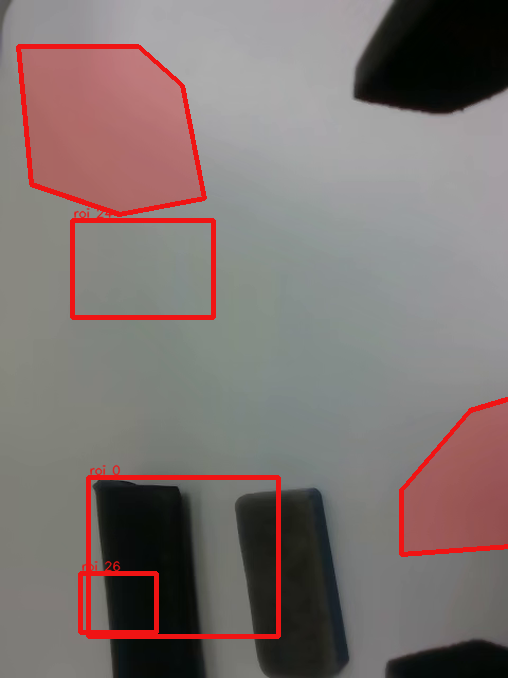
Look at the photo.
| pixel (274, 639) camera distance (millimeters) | 414 |
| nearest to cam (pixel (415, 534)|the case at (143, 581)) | pixel (415, 534) |
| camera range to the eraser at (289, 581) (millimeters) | 410 |
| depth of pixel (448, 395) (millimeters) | 375 |
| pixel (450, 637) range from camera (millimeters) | 367 |
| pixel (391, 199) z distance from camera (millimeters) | 401 |
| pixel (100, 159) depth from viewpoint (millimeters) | 546 |
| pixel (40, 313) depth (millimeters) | 576 |
